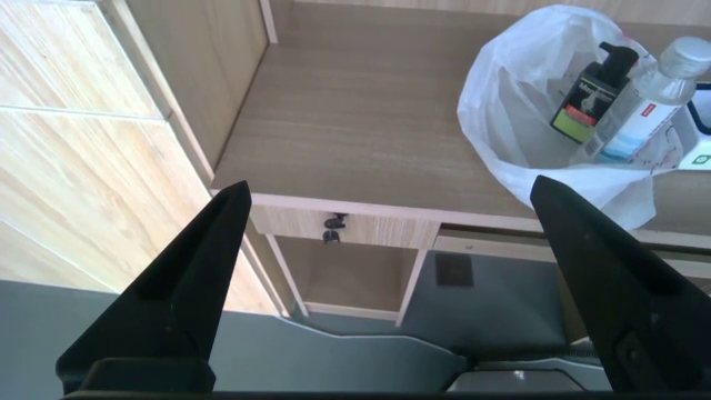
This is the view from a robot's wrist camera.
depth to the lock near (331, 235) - 20.2 inches.
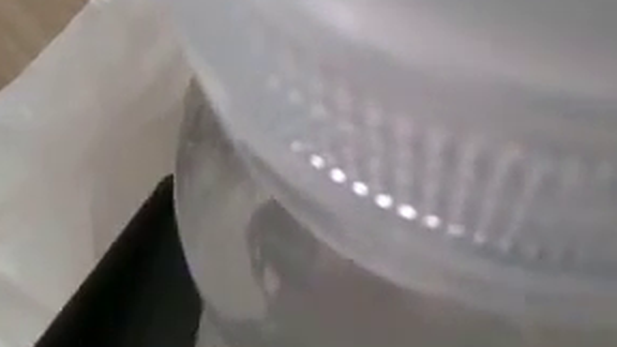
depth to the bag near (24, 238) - 9.0 inches.
